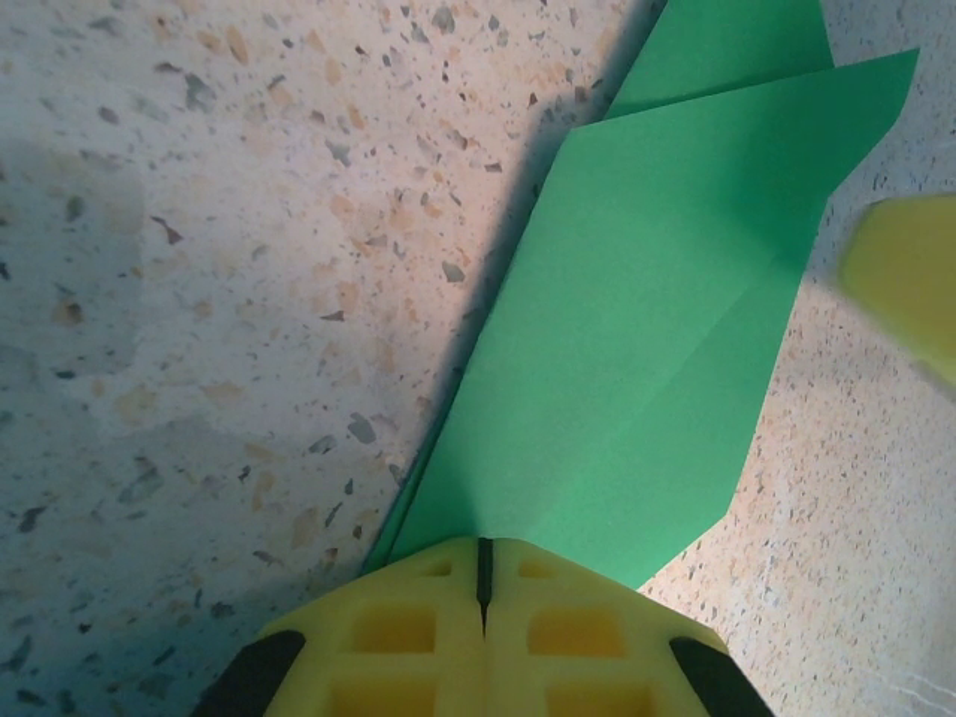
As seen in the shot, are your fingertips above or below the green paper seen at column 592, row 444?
The fingertips appear below the green paper seen at column 592, row 444 in the shot.

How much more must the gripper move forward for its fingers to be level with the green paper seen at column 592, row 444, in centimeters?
Around 2.4 cm forward.

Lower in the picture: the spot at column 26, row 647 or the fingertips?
The spot at column 26, row 647 is lower in the picture.

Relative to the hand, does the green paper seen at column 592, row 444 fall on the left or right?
Looks like right.

